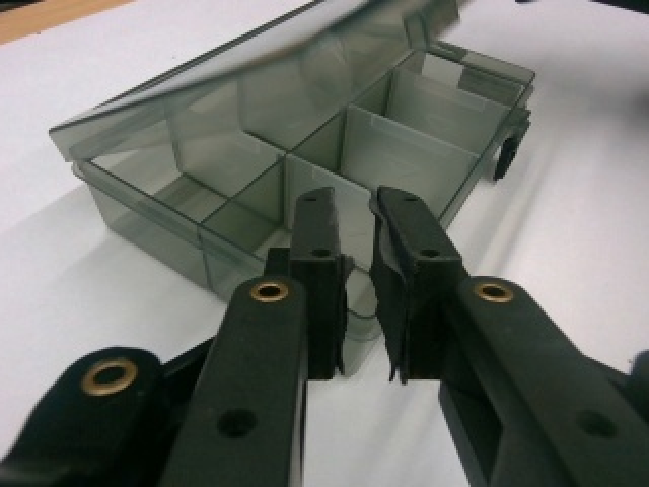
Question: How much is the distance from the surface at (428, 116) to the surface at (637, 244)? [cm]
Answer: Around 12.1 cm, point to point.

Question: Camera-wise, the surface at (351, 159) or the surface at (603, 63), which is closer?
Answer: The surface at (351, 159) is the nearer one.

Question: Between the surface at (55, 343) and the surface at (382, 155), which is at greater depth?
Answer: Looks like the surface at (382, 155).

